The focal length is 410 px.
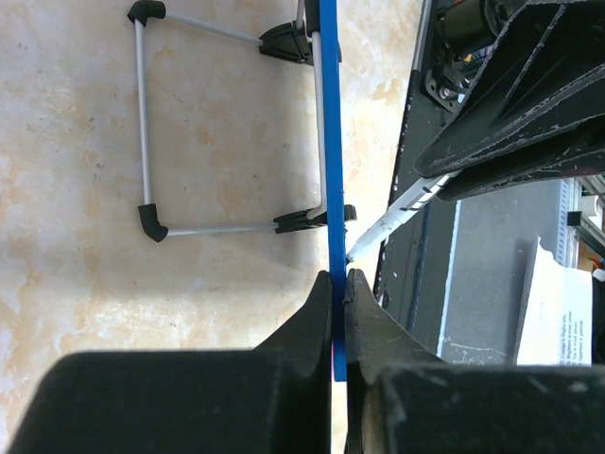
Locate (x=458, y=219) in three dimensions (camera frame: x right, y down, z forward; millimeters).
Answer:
(200, -9, 507)

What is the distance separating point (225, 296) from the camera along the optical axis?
0.31 meters

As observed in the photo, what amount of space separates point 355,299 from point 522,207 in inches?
24.53

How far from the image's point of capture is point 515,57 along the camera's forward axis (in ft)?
0.52

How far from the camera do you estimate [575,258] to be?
772 mm

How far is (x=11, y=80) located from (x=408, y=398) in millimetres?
281

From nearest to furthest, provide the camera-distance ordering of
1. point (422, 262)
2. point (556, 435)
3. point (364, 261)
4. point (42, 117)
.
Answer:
point (556, 435) < point (42, 117) < point (364, 261) < point (422, 262)

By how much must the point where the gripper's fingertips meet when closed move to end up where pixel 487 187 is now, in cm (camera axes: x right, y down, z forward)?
(6.1, -3.5, 1.3)

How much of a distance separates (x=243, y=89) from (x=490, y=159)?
228 mm

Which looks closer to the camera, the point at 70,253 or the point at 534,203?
the point at 70,253

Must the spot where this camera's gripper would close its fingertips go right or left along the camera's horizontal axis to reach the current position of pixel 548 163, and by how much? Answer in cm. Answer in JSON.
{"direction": "right", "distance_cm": 7.5}

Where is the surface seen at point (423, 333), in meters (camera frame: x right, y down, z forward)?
(0.138, 0.120, 0.451)

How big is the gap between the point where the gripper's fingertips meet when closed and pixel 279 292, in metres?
0.20

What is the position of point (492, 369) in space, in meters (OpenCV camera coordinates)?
(0.016, 0.012, 0.032)

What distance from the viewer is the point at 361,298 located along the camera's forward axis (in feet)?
0.37

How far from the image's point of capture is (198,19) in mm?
306

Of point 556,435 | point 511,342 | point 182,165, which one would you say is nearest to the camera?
point 556,435

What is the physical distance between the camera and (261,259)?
32.9 cm

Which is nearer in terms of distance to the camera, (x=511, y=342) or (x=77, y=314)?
(x=77, y=314)

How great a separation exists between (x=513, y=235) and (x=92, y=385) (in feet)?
2.19

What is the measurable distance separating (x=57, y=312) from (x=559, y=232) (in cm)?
79.3

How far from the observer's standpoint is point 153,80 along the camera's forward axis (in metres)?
0.28

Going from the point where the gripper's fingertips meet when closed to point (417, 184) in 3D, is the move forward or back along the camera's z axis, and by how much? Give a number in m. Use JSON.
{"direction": "forward", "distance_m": 0.027}

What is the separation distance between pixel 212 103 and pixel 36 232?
14.3cm

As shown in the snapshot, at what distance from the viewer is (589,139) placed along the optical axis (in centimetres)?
13.1

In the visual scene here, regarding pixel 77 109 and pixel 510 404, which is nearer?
pixel 510 404

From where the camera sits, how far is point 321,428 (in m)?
0.05
